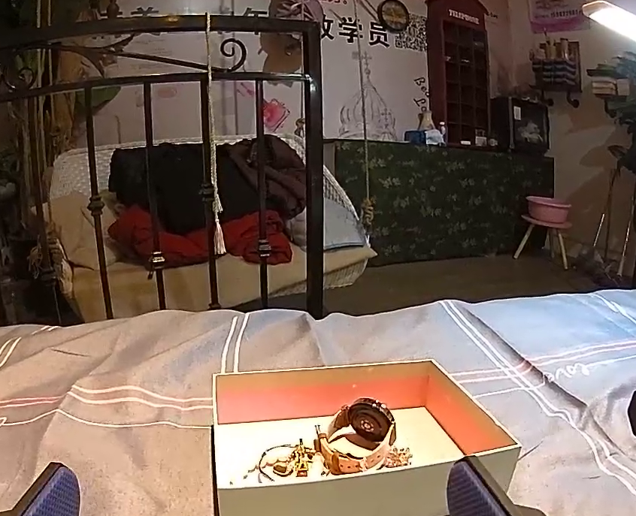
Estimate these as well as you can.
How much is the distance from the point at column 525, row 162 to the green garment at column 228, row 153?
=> This image doesn't seem to have a green garment in it.
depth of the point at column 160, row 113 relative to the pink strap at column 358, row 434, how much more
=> Depth difference is 1.99 meters.
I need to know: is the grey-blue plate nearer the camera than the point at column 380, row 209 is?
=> I don't see any grey-blue plate in this image.
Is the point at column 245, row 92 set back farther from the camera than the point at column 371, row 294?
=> Yes.
